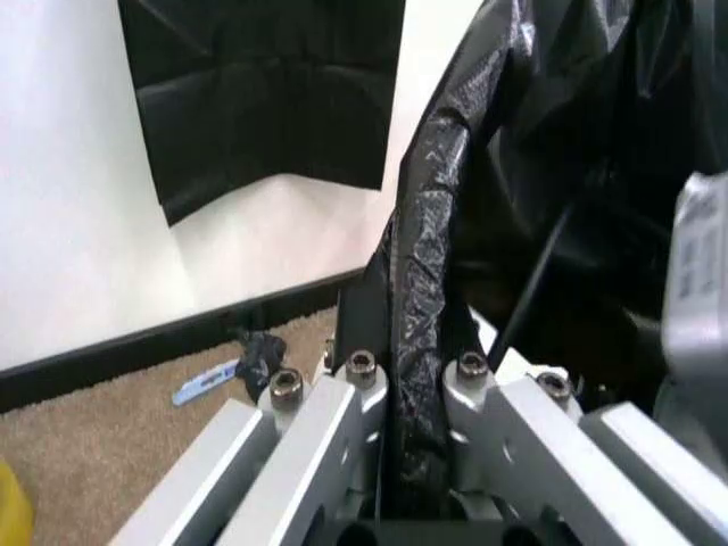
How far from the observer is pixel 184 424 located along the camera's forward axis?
50.3 centimetres

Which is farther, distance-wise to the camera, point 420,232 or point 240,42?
point 240,42

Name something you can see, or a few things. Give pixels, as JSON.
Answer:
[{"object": "black film", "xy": [427, 262]}]

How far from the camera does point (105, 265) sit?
0.434 metres

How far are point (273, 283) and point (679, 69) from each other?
0.499m

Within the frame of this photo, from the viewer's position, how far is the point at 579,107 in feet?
0.428

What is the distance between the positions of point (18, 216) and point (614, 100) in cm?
50.7

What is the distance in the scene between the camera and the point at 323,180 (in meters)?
0.465

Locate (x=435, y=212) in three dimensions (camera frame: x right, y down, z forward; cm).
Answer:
(2.1, -1.4, 10.3)

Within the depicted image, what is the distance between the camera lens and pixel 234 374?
22.18 inches

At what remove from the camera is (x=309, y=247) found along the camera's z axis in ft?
1.811

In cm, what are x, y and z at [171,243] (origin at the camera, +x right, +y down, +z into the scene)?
(-23.9, -3.1, 46.0)

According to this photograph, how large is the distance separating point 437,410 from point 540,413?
0.026m

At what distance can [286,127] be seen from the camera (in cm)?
42.2

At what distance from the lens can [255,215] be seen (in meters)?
0.489

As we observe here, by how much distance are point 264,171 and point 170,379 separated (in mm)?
282

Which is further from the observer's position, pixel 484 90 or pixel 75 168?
pixel 75 168

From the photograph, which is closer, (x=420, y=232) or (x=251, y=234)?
(x=420, y=232)
